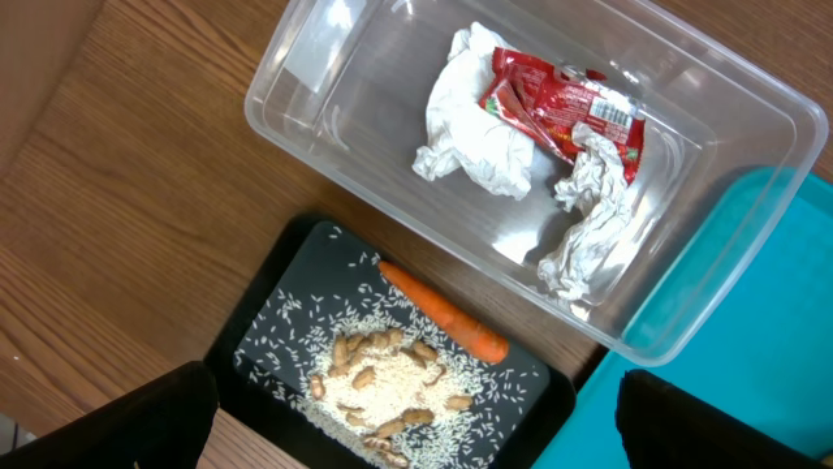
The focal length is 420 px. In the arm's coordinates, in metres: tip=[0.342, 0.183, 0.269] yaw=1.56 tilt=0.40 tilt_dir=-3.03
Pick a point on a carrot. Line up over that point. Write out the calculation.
Carrot: at (484, 344)
Spot straight below the gripper: (433, 257)
Error right in the image: about 0.044 m
Error up in the image: about -0.068 m
Image right, in the arm's axes = (cos(yaw), sin(yaw)) = (cos(1.56), sin(1.56)) = (0.011, 1.000)
Image up, in the arm's axes = (-sin(yaw), cos(yaw)) = (-1.000, 0.011)
Move = error right * image right + error up * image up = 0.044 * (0.011, 1.000) + (-0.068) * (-1.000, 0.011) = (0.068, 0.043) m
New position = tip + move = (0.342, 0.183) + (0.068, 0.043) = (0.410, 0.226) m
Length of the move = sqrt(0.068^2 + 0.043^2) = 0.080 m
Lined up already (within 0.02 m)? 0.080 >= 0.02, so no
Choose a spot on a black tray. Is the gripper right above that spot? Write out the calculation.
Black tray: at (319, 255)
Spot straight below the gripper: (433, 257)
Error right in the image: about -0.100 m
Error up in the image: about 0.000 m
Image right, in the arm's axes = (cos(yaw), sin(yaw)) = (cos(1.56), sin(1.56)) = (0.011, 1.000)
Image up, in the arm's axes = (-sin(yaw), cos(yaw)) = (-1.000, 0.011)
Move = error right * image right + error up * image up = -0.100 * (0.011, 1.000) + 0.000 * (-1.000, 0.011) = (-0.001, -0.100) m
New position = tip + move = (0.342, 0.183) + (-0.001, -0.100) = (0.341, 0.083) m
Length of the move = sqrt((-0.001)^2 + (-0.100)^2) = 0.100 m
Lined up (within 0.02 m)? 0.100 >= 0.02, so no
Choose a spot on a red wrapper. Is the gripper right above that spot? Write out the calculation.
Red wrapper: at (544, 98)
Spot straight below the gripper: (433, 257)
Error right in the image: about 0.082 m
Error up in the image: about 0.123 m
Image right, in the arm's axes = (cos(yaw), sin(yaw)) = (cos(1.56), sin(1.56)) = (0.011, 1.000)
Image up, in the arm's axes = (-sin(yaw), cos(yaw)) = (-1.000, 0.011)
Move = error right * image right + error up * image up = 0.082 * (0.011, 1.000) + 0.123 * (-1.000, 0.011) = (-0.122, 0.083) m
New position = tip + move = (0.342, 0.183) + (-0.122, 0.083) = (0.220, 0.266) m
Length of the move = sqrt((-0.122)^2 + 0.083^2) = 0.148 m
Lined up (within 0.02 m)? 0.148 >= 0.02, so no
